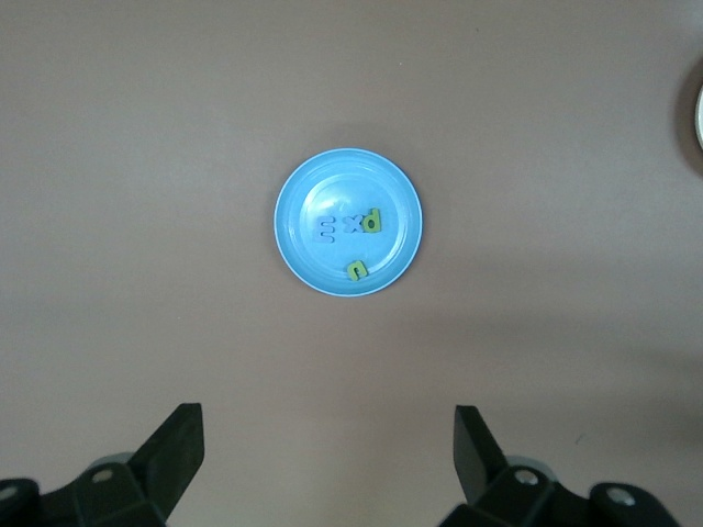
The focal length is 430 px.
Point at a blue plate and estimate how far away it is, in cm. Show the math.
Pixel: (347, 219)
Edges: (348, 148), (348, 295)
Apparent span = 295 - 148 = 147 px
True span ≈ 19.8 cm
Distance = focal length * true span / apparent span = 430 * 19.8 / 147 = 57.9 cm
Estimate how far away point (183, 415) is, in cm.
13.8
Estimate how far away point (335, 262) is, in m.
0.60
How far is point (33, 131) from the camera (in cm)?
58.5
